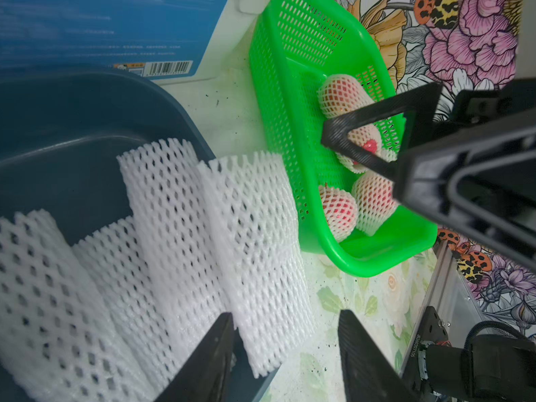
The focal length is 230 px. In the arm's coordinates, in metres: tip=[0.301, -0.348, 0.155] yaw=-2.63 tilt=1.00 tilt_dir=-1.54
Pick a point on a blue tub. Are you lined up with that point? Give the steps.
Blue tub: pixel (58, 115)
Where the gripper would land if lowered straight down: (213, 311)
Offset right in the image ≈ -0.121 m
Offset up in the image ≈ 0.124 m
Image right, in the arm's axes = (cos(yaw), sin(yaw)) = (cos(-2.63), sin(-2.63)) = (-0.872, -0.490)
Image up, in the arm's axes = (-sin(yaw), cos(yaw)) = (0.490, -0.872)
Move = offset right × image right + offset up × image up = -0.121 × (-0.872, -0.490) + 0.124 × (0.490, -0.872) = (0.166, -0.049) m
Goal = tip + move = (0.301, -0.348) + (0.166, -0.049) = (0.467, -0.397) m
Length of the move = √(0.166² + (-0.049)²) = 0.173 m
Lined up (within 0.02 m)? 0.173 ≥ 0.02, so no
